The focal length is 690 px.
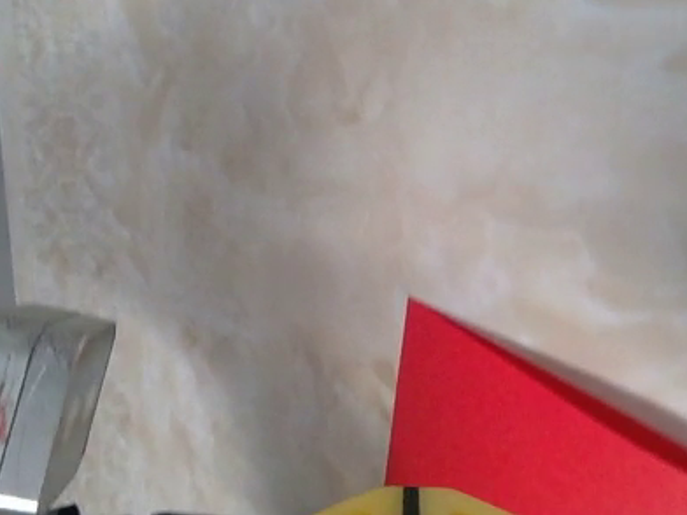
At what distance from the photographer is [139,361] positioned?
355 mm

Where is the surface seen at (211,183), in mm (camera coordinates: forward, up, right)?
(264, 28, -49)

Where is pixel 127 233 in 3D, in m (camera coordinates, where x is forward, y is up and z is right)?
(0.349, 0.012, -0.105)

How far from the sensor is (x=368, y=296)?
0.620ft

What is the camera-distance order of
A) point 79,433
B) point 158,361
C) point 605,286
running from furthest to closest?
point 158,361 > point 79,433 > point 605,286

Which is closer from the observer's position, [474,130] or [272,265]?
[474,130]

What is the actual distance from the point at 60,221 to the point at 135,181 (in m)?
0.144

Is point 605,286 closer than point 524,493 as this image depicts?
Yes

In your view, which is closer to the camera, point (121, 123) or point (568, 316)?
point (568, 316)

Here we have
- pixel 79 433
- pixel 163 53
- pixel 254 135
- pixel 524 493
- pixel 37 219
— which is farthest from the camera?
pixel 37 219

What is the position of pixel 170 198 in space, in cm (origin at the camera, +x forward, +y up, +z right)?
(29.8, 2.5, -7.2)

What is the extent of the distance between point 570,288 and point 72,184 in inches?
13.88

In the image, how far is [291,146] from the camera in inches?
8.41

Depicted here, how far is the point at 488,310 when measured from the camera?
152 millimetres

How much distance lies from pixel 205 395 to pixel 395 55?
0.576 ft

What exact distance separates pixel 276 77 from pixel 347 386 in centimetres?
9.7

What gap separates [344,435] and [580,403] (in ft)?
0.296

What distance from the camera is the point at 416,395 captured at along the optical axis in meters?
0.177

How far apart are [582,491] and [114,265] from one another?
0.292 metres

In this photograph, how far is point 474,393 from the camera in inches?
6.23

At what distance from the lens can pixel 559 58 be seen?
0.130 meters

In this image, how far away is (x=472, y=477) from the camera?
0.529 feet

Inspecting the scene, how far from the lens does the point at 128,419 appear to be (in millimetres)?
379
